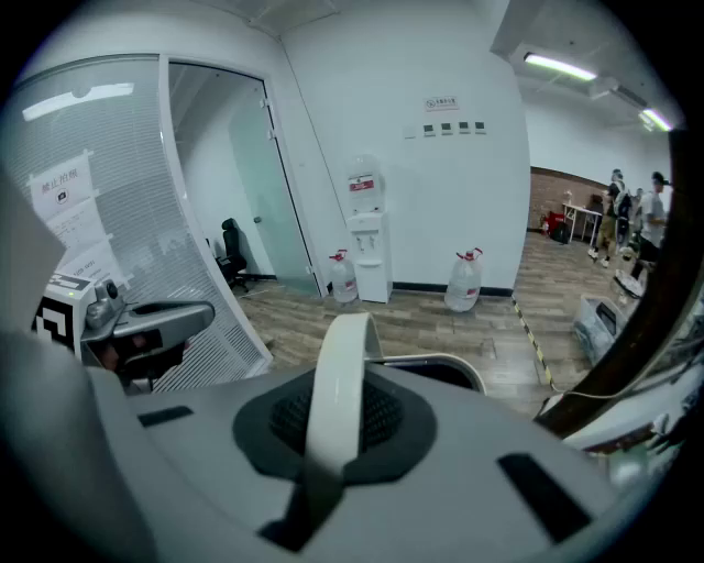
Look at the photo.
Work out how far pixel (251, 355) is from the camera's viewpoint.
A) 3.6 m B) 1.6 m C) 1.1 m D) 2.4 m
C)

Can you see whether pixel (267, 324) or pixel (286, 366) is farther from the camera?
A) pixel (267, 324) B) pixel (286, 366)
A)

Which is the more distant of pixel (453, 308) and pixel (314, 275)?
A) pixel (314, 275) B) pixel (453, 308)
A)

